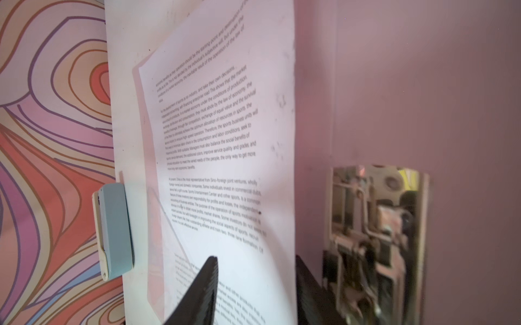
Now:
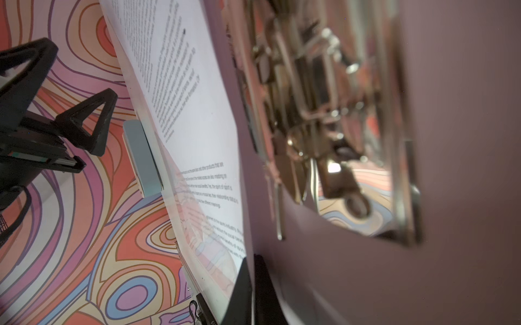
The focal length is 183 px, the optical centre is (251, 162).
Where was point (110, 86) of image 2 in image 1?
[89, 132]
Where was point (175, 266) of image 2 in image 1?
out of view
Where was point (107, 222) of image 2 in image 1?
[30, 303]
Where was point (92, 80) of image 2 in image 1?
[68, 123]
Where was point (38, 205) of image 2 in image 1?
out of view
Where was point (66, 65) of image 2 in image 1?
[41, 102]
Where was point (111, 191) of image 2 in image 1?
[49, 256]
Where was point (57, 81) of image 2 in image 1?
[21, 118]
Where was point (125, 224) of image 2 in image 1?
[55, 305]
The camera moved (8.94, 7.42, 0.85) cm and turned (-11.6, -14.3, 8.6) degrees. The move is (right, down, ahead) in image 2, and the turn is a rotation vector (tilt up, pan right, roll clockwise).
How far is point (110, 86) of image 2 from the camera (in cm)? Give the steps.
Match in image 1: (89, 132)
Lens distortion: small
Without the rotation = (89, 132) rotated by (11.6, 14.3, -8.6) degrees = (148, 119)
Parallax in x = 148 - 110 = 38 px
Pixels from centre = 148 - 251 = -103 px
Depth = (focal length · move right - pixels from centre · move ahead) / parallax = (183 · 8.94 - (-103) · 0.85) / 38 = (1636.02 - (-87.55)) / 38 = 1723.57 / 38 = 45.4 cm
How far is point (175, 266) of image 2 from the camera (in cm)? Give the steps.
Match in image 1: out of view, so can't triangulate
Depth by eye ≈ 56.7 cm
